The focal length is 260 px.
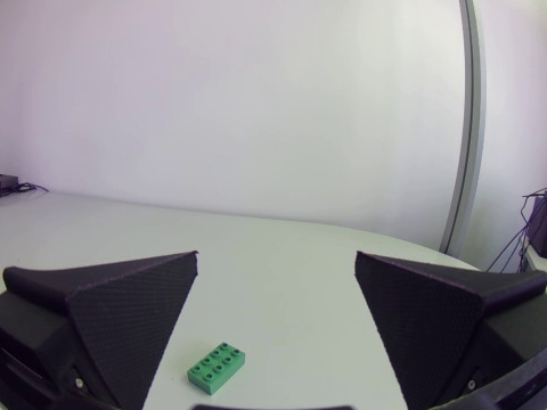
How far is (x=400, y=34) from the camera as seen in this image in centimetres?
66.6

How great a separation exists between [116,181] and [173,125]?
28.8cm

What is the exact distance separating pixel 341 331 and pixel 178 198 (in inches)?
25.65

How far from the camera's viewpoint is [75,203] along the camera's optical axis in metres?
0.697

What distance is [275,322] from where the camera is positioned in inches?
13.40

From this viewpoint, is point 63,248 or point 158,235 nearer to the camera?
point 63,248

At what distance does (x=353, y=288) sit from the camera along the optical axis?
0.440 m

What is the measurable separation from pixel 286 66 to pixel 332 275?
597 mm

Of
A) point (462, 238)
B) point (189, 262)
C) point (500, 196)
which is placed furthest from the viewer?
point (500, 196)

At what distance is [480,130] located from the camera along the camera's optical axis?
0.496 meters

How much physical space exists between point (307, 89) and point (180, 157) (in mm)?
442

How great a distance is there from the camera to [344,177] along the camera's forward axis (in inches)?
31.34

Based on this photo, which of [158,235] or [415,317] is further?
[158,235]

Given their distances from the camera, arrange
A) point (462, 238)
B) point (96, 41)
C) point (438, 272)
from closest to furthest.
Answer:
point (438, 272) → point (462, 238) → point (96, 41)

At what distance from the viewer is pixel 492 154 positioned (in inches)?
31.00

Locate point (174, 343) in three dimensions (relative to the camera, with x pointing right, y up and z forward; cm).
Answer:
(-12.2, -17.3, 27.3)

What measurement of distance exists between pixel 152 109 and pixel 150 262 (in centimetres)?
79.5

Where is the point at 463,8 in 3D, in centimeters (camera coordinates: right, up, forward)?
(52.7, 53.9, 41.0)

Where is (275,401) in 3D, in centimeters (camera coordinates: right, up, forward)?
(0.0, -20.2, 21.0)

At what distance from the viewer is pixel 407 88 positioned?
71.9 centimetres

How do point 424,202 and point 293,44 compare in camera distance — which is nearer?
point 293,44

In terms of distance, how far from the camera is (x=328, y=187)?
80.3 centimetres

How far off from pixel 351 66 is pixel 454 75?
1.411 ft
